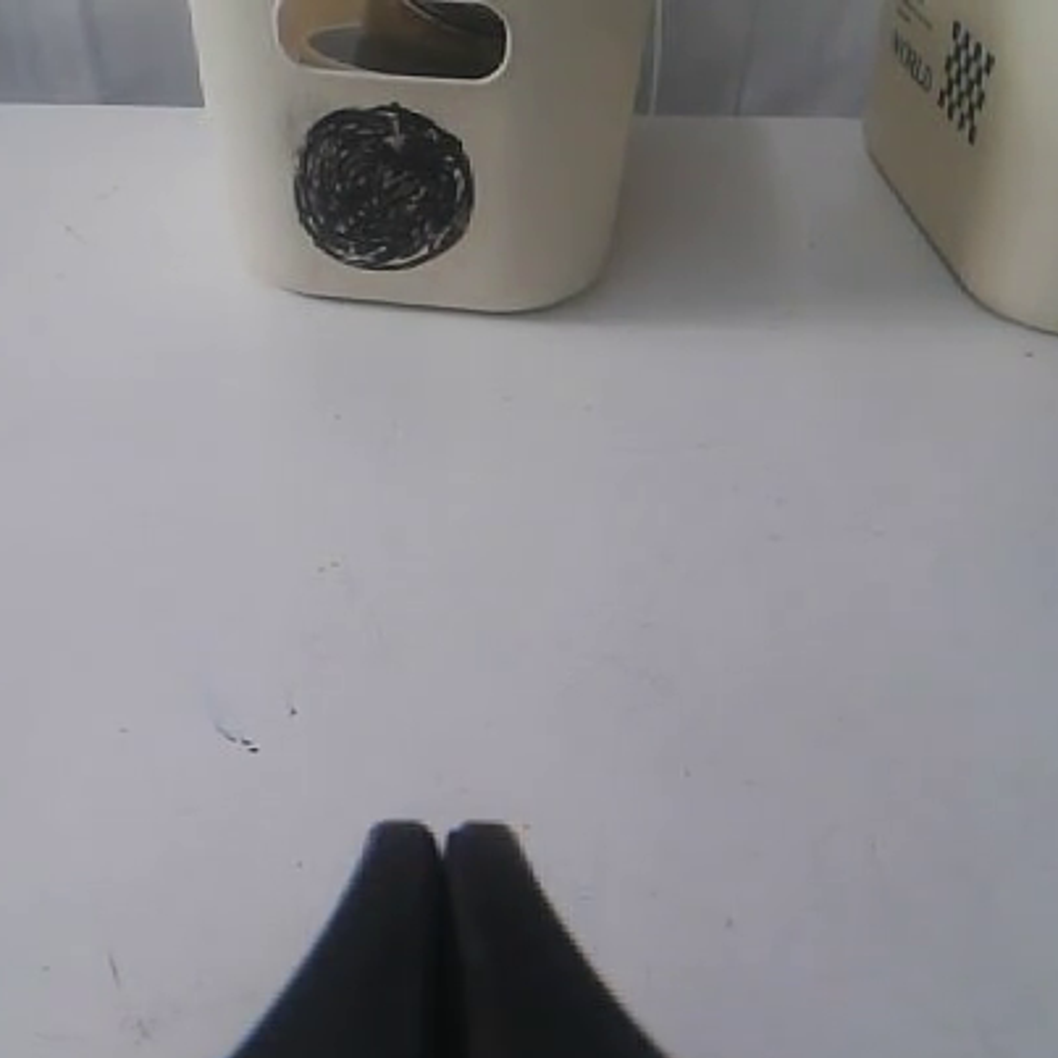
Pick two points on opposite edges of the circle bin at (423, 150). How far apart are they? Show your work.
Real size ≈ 14.7 cm
Opposite edges: (224, 156), (623, 156)
Size in the image = 623 - 224 = 399 px
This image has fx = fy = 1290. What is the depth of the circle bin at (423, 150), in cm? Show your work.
Depth = focal length · real size / size in the image = 1290 · 14.7 / 399 = 47.5 cm
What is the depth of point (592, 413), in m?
0.46
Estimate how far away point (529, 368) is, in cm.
47.9
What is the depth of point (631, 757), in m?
0.33
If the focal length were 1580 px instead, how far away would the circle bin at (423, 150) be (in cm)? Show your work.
Depth = focal length · real size / size in the image = 1580 · 14.7 / 399 = 58.2 cm
